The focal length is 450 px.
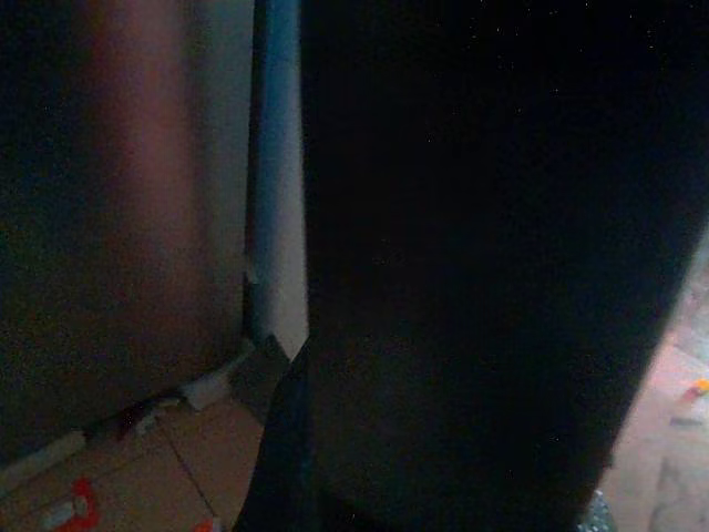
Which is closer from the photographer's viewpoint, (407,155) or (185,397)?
(407,155)

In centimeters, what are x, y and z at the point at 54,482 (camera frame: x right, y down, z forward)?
(-54.1, 39.4, 80.7)

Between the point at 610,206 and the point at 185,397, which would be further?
the point at 185,397

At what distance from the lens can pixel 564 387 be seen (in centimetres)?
5.0

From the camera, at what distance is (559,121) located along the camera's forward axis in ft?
0.133

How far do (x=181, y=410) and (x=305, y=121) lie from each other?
3.460 ft

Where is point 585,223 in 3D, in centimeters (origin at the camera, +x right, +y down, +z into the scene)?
(2.2, -0.4, 4.3)

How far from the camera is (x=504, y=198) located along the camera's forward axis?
0.043m

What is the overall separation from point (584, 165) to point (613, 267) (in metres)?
0.011

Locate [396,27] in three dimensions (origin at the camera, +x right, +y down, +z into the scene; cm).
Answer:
(0.3, -2.1, 4.0)

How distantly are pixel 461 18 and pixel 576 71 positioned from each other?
11 mm

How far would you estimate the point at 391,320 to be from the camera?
1.93 inches

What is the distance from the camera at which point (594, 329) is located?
0.047m

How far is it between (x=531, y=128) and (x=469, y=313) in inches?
0.76

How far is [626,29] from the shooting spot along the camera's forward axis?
0.038 meters

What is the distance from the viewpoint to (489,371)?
0.165ft

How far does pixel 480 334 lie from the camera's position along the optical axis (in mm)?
48

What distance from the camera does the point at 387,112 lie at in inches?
1.64

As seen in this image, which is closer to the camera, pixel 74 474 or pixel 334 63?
pixel 334 63

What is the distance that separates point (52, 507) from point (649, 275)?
1.005 meters
